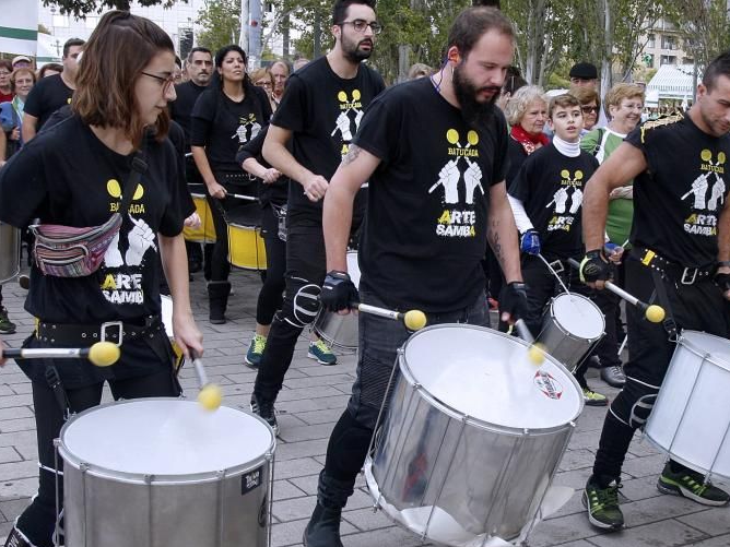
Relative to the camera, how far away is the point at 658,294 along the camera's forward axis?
481 centimetres

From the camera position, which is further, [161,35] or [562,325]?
[562,325]

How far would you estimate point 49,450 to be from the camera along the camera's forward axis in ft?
11.2

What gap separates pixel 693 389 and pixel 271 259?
3.10m

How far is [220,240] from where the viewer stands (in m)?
8.93

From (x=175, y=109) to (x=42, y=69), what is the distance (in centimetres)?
217

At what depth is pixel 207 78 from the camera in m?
10.2

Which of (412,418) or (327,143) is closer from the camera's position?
(412,418)

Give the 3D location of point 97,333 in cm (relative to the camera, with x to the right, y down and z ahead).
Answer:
(-78, 18, 345)

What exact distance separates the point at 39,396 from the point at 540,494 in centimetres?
155

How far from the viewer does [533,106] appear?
754cm

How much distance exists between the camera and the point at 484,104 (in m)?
4.05

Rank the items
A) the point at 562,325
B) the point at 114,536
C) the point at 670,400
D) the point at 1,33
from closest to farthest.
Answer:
the point at 114,536, the point at 670,400, the point at 562,325, the point at 1,33

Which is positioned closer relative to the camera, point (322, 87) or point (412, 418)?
point (412, 418)

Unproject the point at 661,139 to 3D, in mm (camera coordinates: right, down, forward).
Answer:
(1257, -572, 4765)

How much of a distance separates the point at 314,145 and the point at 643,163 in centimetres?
196

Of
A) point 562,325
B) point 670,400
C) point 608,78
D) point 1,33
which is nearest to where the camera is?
point 670,400

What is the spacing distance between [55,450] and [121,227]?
67 centimetres

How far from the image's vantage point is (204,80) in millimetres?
10223

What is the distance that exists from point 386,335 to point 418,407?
611 mm

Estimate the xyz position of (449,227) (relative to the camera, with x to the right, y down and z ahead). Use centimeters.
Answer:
(31, -17, 412)

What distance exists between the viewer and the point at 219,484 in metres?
2.98

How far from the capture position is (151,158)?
360 centimetres
